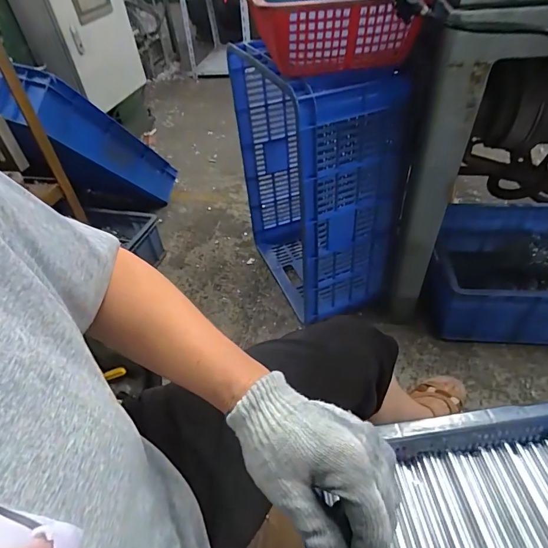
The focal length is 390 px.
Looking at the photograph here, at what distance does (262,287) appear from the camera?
3.862 feet

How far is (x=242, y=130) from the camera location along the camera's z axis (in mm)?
1088

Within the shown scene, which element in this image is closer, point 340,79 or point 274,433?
point 274,433

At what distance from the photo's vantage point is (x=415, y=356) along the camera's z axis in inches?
37.44

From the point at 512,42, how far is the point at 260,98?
24.08 inches

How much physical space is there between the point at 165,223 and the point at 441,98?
113.0 centimetres

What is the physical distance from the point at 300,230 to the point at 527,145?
66.1 centimetres

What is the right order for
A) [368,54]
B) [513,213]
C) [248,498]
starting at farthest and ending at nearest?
[513,213] > [368,54] > [248,498]

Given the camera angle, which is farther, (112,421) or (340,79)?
(340,79)

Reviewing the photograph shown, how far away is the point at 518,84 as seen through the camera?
26.13 inches

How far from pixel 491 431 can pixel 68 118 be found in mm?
1162

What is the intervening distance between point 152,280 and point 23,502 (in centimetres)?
19.7

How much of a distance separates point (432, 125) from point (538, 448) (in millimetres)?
529

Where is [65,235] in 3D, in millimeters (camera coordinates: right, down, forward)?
(-148, -27, 273)

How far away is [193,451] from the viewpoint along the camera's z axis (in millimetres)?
365

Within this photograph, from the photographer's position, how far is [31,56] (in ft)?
4.45

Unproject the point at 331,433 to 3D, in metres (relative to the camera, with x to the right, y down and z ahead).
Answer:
(0.037, 0.103, 0.248)

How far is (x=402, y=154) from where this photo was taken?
0.78 meters

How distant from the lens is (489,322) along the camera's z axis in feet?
3.00

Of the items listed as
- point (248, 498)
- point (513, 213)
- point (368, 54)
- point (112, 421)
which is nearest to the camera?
point (112, 421)

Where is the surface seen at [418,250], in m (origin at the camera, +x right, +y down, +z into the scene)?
(0.332, -0.055, 0.889)

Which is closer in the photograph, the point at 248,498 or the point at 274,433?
the point at 274,433

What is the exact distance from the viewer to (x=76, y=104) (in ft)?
3.38
